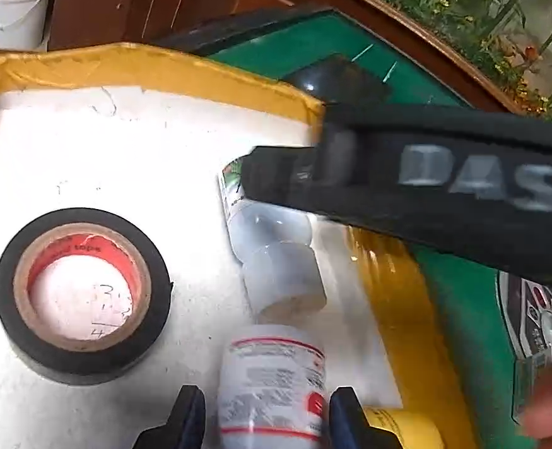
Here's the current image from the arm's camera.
line length point (146, 395) to the white red-labelled bottle located at (272, 397) (cm): 4.7
further back: point (126, 134) or point (67, 38): point (67, 38)
nearest pick (point (235, 360), point (94, 71)): point (235, 360)
black tape roll in view: True.
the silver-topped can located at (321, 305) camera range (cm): Not found.
